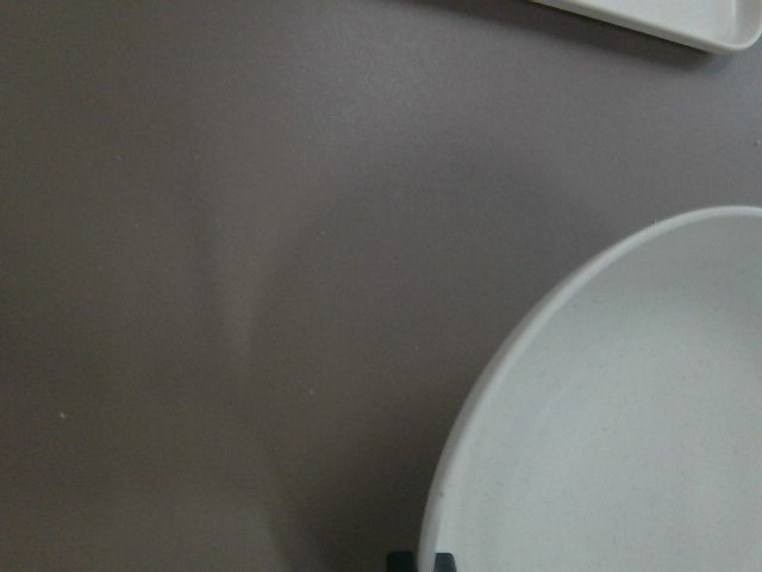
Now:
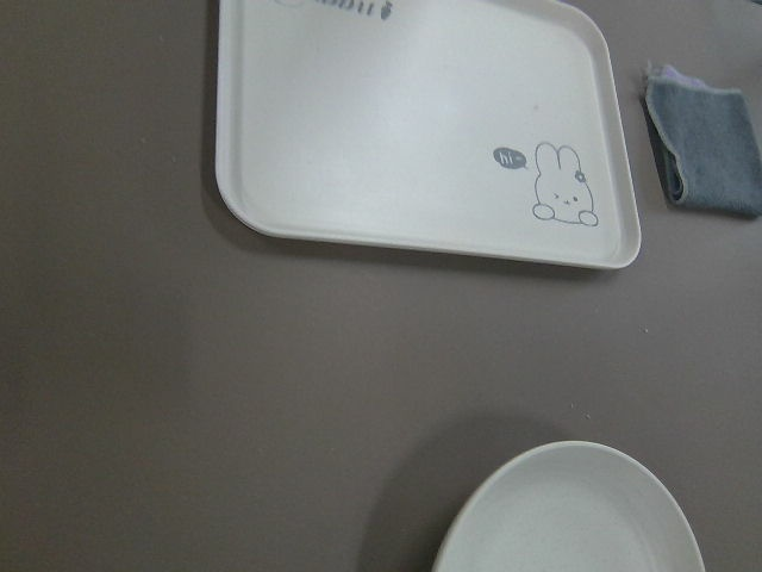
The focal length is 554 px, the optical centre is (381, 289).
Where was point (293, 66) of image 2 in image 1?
out of view
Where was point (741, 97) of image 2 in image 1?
out of view
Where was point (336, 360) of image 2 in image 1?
[314, 89]
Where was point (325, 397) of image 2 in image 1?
[296, 138]
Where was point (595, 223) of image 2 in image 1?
out of view
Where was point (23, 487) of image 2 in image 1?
out of view
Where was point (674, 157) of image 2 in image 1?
out of view
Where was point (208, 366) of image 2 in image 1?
[115, 66]
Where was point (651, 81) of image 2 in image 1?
out of view
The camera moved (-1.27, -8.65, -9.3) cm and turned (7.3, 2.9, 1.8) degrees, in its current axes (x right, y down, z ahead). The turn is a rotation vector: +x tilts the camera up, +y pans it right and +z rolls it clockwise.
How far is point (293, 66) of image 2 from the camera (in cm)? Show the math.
In image 1: out of view, so can't triangulate
Depth by eye ≈ 34.3 cm
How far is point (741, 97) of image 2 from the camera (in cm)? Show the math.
In image 1: out of view, so can't triangulate
Depth by eye ≈ 52.0 cm
